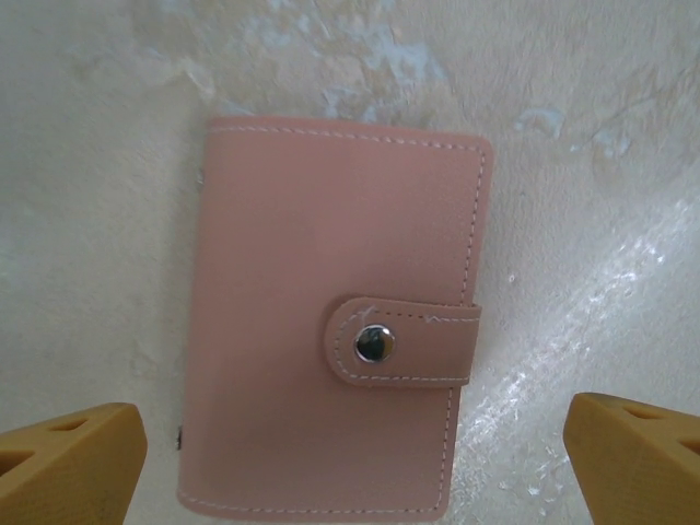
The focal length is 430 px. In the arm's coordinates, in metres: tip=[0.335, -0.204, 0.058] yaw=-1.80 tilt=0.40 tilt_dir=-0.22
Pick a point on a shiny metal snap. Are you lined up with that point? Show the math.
Shiny metal snap: at (375, 341)
Spot straight below the gripper: (349, 389)
Offset right in the image ~ 0.006 m
Offset up in the image ~ 0.014 m
Image right, in the arm's axes = (cos(yaw), sin(yaw)) = (cos(-1.80), sin(-1.80)) = (-0.227, -0.974)
Image up, in the arm's axes = (-sin(yaw), cos(yaw)) = (0.974, -0.227)
Move = offset right * image right + offset up * image up = 0.006 * (-0.227, -0.974) + 0.014 * (0.974, -0.227) = (0.012, -0.009) m
Target = tip + move = (0.335, -0.204) + (0.012, -0.009) = (0.347, -0.213) m
Distance to move = sqrt(0.012**2 + (-0.009)**2) = 0.015 m
Lined up (within 0.02 m)? 0.015 < 0.02, so yes
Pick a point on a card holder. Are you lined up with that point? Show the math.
Card holder: at (334, 330)
Spot straight below the gripper: (349, 389)
Offset right in the image ~ -0.004 m
Offset up in the image ~ 0.017 m
Image right, in the arm's axes = (cos(yaw), sin(yaw)) = (cos(-1.80), sin(-1.80)) = (-0.227, -0.974)
Image up, in the arm's axes = (-sin(yaw), cos(yaw)) = (0.974, -0.227)
Move = offset right * image right + offset up * image up = -0.004 * (-0.227, -0.974) + 0.017 * (0.974, -0.227) = (0.017, 0.000) m
Target = tip + move = (0.335, -0.204) + (0.017, 0.000) = (0.352, -0.204) m
Distance to move = sqrt(0.017**2 + 0.000**2) = 0.017 m
Lined up (within 0.02 m)? 0.017 < 0.02, so yes
